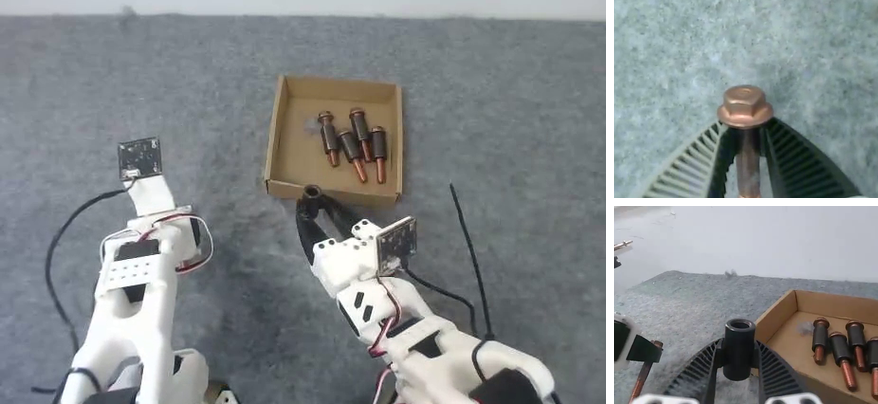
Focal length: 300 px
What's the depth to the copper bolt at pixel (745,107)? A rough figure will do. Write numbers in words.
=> Eleven centimetres
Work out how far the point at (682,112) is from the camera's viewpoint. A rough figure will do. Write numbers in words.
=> Fifteen centimetres
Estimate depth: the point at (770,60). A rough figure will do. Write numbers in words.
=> Fifteen centimetres
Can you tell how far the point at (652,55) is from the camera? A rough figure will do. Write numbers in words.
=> Fifteen centimetres
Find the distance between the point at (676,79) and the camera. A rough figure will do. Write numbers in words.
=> Fifteen centimetres
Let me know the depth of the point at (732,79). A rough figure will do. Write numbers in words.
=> Fifteen centimetres
